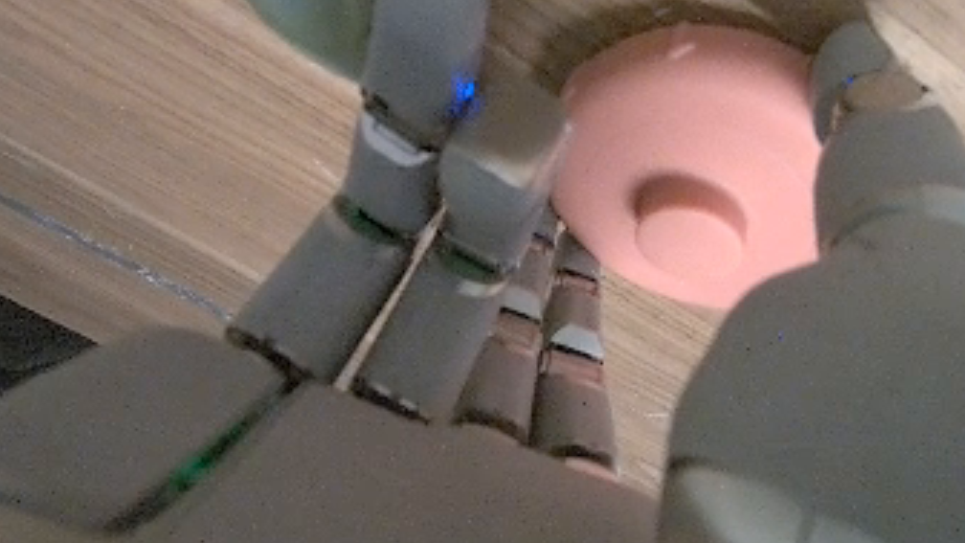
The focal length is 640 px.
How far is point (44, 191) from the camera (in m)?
0.343
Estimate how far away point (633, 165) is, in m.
0.140
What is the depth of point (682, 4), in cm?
13.5
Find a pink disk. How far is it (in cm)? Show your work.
Position in the image: (687, 176)
Edge pixels: (680, 298), (695, 26)
Size in the image = √((695 - 680)² + (298 - 26)²) = 272 px
Physical size ≈ 5.9 cm
Distance = focal length × physical size / size in the image = 640 × 5.9 / 272 = 13.9 cm
